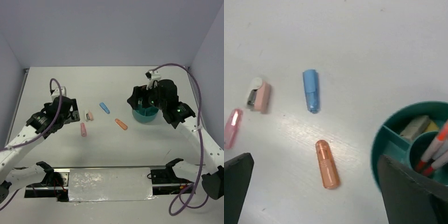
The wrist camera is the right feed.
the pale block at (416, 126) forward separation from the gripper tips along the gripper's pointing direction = 124 millimetres
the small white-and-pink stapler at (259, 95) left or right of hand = Left
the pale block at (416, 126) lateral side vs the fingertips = Right
